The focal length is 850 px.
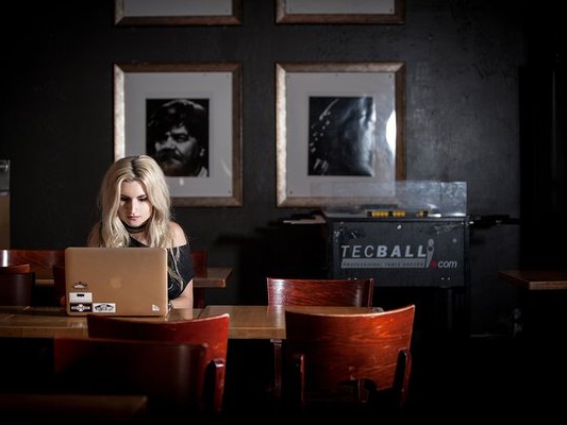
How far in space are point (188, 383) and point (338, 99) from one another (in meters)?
4.30

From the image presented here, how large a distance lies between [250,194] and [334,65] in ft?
3.75

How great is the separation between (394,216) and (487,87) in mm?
1575

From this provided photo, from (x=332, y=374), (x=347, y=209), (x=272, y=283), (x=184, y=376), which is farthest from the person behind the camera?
(x=347, y=209)

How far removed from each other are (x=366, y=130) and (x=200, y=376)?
4.28 m

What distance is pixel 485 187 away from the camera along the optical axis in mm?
6296

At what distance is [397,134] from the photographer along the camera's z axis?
248 inches

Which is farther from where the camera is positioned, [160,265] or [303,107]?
[303,107]

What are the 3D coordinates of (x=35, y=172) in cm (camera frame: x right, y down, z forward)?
(-186, -30, 636)

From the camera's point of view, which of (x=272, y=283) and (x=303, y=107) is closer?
(x=272, y=283)

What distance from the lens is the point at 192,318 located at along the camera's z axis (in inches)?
131

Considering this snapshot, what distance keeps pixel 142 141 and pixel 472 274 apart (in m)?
2.66

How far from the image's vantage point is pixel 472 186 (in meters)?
6.30

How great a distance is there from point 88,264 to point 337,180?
3374 millimetres

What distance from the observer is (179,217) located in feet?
20.9

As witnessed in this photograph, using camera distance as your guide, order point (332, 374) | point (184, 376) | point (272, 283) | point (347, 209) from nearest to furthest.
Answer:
point (184, 376)
point (332, 374)
point (272, 283)
point (347, 209)

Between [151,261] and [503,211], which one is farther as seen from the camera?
[503,211]

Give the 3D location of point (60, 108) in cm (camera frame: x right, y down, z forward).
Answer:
(-167, -78, 634)

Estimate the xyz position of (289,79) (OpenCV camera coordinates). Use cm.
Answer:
(5, -99, 627)

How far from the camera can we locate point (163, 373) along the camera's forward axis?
2.22 meters

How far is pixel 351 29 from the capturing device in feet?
20.5

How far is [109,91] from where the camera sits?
631 centimetres

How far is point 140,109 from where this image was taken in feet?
20.7
